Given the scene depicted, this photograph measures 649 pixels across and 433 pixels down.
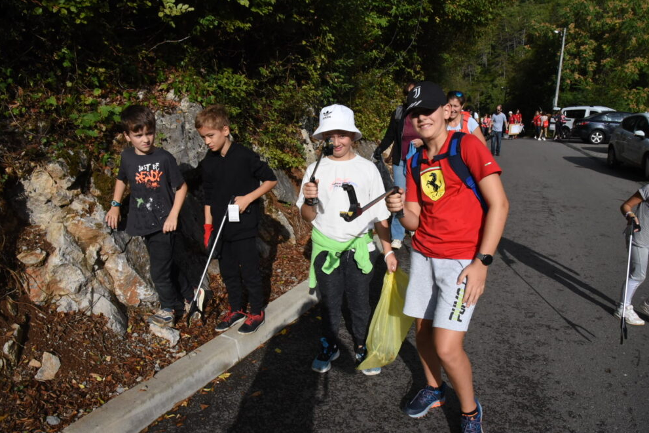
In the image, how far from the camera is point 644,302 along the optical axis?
4.34 metres

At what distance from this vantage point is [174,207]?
3.68m

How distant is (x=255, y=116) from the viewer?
6692 millimetres

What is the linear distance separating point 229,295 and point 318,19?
17.4ft

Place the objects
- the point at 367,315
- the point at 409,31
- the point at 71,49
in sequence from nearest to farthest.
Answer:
the point at 367,315, the point at 71,49, the point at 409,31

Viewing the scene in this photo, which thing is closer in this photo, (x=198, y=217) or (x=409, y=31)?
(x=198, y=217)

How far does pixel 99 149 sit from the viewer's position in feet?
14.4

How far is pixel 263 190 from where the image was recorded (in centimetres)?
370

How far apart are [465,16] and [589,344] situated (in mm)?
14824

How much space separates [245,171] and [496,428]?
2520 millimetres

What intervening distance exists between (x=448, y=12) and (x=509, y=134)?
12.6 m

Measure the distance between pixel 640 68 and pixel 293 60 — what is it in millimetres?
35516

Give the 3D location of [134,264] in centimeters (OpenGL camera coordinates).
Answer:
(-168, -42, -407)

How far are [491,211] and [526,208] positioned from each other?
683 cm

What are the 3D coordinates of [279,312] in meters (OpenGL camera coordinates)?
(-0.41, -0.87, -4.17)

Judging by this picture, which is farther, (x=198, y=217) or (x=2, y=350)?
(x=198, y=217)

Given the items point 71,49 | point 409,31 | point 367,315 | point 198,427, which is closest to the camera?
point 198,427

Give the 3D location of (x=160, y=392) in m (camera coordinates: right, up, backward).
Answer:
(-1.08, -1.16, -3.05)

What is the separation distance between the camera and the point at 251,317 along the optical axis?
3.84 m

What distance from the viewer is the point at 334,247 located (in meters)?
3.22

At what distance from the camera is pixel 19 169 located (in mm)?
3714

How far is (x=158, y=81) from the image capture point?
568 centimetres

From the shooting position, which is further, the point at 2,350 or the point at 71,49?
the point at 71,49
